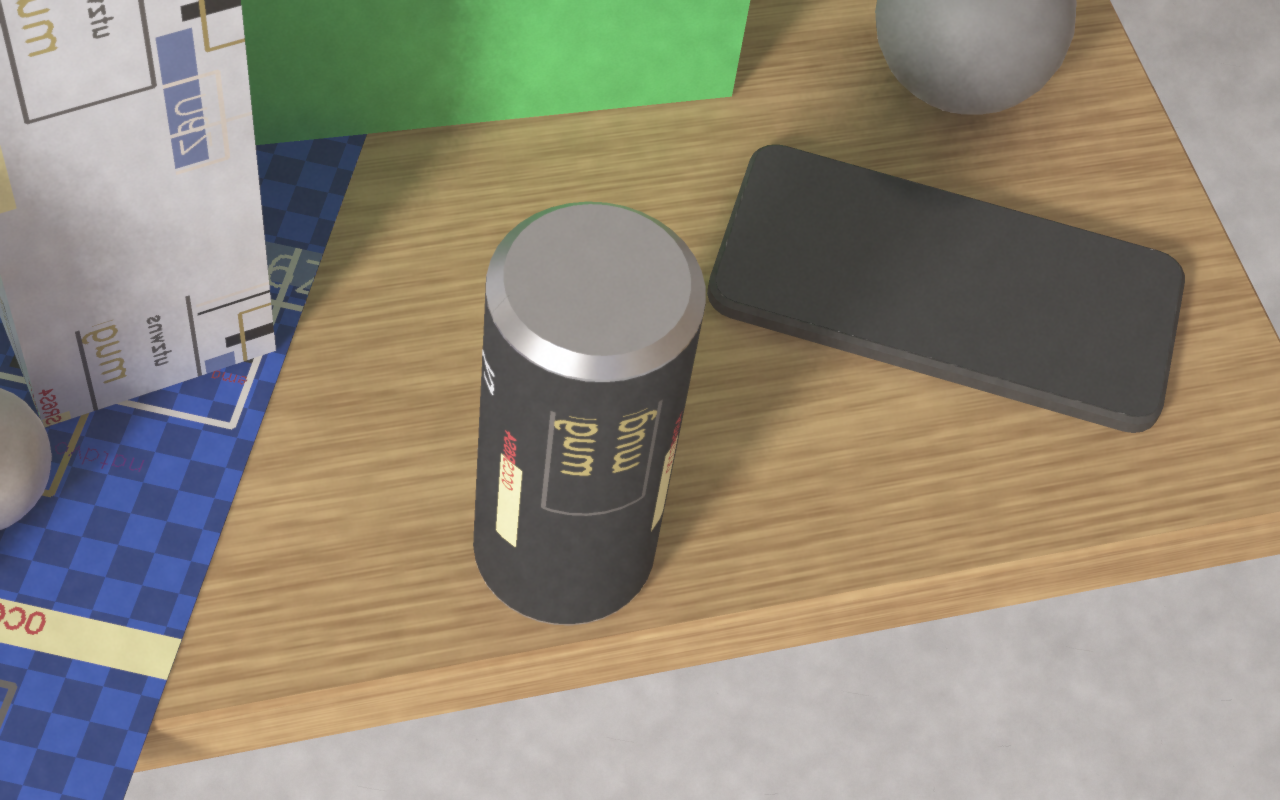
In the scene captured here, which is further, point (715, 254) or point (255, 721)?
point (715, 254)

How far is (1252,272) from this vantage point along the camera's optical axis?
1812mm

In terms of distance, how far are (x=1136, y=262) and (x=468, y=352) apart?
0.22 meters

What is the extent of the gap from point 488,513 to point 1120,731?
1101 millimetres

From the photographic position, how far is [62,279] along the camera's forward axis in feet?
1.82

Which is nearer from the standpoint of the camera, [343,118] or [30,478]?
[30,478]

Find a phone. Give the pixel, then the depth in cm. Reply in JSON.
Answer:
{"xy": [950, 287], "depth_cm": 65.6}

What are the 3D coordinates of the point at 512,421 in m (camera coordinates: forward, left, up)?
(0.505, 0.031, -0.005)

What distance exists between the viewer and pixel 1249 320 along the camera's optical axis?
0.67 meters

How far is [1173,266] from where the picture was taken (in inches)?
26.34

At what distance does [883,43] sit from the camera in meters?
0.68

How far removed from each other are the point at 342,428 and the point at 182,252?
3.08 inches

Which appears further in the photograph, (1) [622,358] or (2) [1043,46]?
(2) [1043,46]

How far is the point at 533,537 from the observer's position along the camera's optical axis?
54.4 cm

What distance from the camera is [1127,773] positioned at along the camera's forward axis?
1535mm

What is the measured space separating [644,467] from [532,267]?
0.06 meters

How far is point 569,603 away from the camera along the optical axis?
57.1cm

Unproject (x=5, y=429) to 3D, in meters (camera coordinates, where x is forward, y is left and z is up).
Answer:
(0.559, 0.173, -0.008)
